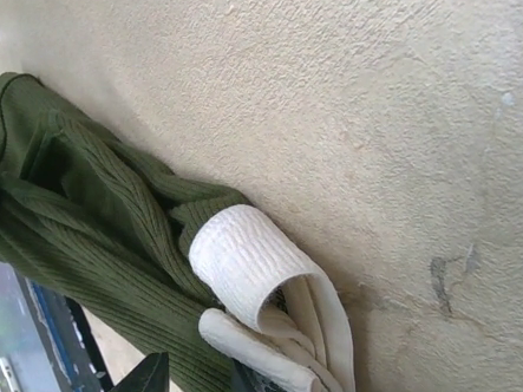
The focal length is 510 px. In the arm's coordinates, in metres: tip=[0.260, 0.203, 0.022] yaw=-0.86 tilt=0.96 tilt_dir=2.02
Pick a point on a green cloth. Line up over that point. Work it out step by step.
Green cloth: at (92, 227)
Spot straight below the gripper: (216, 351)
Error right in the image ≈ -0.066 m
Error up in the image ≈ 0.013 m
Image right, in the arm's axes = (cos(yaw), sin(yaw)) = (cos(-0.86), sin(-0.86)) = (0.652, -0.758)
Image up, in the arm's axes = (-sin(yaw), cos(yaw)) = (0.758, 0.652)
Move = error right × image right + error up × image up = -0.066 × (0.652, -0.758) + 0.013 × (0.758, 0.652) = (-0.033, 0.059) m
New position = tip + move = (0.260, 0.203) + (-0.033, 0.059) = (0.227, 0.262) m
Length of the move = √((-0.033)² + 0.059²) = 0.068 m
Lined up already (within 0.02 m)? 0.068 ≥ 0.02, so no
